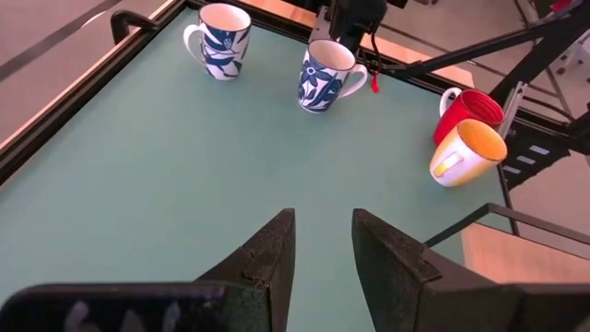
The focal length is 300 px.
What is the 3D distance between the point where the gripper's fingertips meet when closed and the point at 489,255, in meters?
0.266

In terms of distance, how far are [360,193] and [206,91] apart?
1.049 ft

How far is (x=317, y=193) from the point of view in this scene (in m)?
0.464

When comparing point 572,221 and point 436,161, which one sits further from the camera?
point 572,221

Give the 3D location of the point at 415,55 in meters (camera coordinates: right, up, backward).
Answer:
(0.310, 0.298, -0.780)

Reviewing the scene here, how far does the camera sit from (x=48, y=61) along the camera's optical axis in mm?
1681

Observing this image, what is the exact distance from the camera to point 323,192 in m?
0.467

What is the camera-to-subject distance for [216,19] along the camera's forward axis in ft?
1.644

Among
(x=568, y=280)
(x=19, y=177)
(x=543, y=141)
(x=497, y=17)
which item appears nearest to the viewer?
(x=568, y=280)

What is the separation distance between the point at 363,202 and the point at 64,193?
1.352ft

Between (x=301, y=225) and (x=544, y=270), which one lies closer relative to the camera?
(x=544, y=270)

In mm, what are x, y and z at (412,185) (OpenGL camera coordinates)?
(201, -29, -521)

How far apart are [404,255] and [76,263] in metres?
0.389

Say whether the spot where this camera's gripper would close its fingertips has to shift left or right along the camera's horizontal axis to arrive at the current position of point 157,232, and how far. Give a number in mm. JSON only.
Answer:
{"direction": "left", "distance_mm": 186}

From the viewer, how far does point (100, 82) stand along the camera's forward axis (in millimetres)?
470

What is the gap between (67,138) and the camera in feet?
1.351

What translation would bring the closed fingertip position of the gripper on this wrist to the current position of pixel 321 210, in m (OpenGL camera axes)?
(0.026, -0.043, -0.339)

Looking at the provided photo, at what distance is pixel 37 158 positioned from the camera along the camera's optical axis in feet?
1.268

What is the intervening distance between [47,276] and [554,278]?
1.727 ft

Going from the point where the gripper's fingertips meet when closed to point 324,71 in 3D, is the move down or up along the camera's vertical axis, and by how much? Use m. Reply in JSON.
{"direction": "up", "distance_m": 0.176}

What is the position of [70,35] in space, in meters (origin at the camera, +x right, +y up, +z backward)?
(-1.411, 0.831, -1.835)

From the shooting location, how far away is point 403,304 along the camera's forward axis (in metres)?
0.066

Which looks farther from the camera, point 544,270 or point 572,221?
point 572,221

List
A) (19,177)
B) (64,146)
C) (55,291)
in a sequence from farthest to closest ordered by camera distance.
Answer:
(64,146) → (19,177) → (55,291)

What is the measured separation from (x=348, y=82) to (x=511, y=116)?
14.18 inches

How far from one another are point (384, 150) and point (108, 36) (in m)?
2.098

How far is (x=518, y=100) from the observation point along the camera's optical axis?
64.1cm
